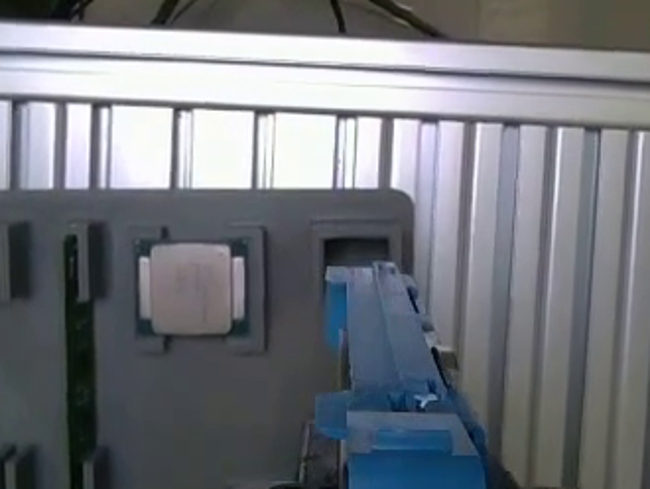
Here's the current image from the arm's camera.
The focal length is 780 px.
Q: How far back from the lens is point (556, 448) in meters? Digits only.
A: 0.385
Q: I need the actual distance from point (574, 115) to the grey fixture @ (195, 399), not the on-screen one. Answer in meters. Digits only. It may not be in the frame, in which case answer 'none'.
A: 0.228
